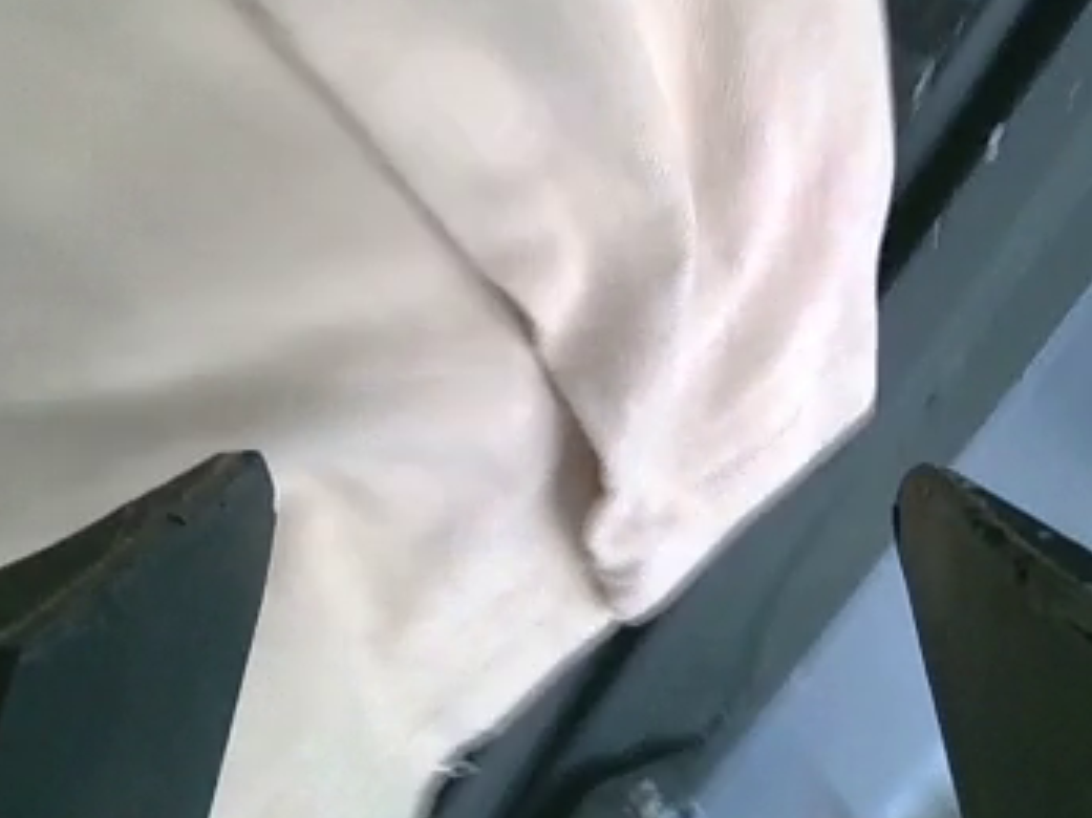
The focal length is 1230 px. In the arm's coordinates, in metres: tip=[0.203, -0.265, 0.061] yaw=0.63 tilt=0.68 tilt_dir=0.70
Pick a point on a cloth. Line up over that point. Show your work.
Cloth: at (187, 11)
Where the gripper would land: (358, 260)
Error right in the image ≈ -0.015 m
Error up in the image ≈ 0.048 m
Image right, in the arm's axes = (cos(yaw), sin(yaw)) = (cos(0.63), sin(0.63)) = (0.808, 0.589)
Image up, in the arm's axes = (-sin(yaw), cos(yaw)) = (-0.589, 0.808)
Move = error right × image right + error up × image up = -0.015 × (0.808, 0.589) + 0.048 × (-0.589, 0.808) = (-0.040, 0.030) m
Target = tip + move = (0.203, -0.265) + (-0.040, 0.030) = (0.163, -0.235) m
Distance to move = √((-0.040)² + 0.030²) = 0.050 m
Lined up before moving (within 0.02 m)? 0.050 ≥ 0.02, so no
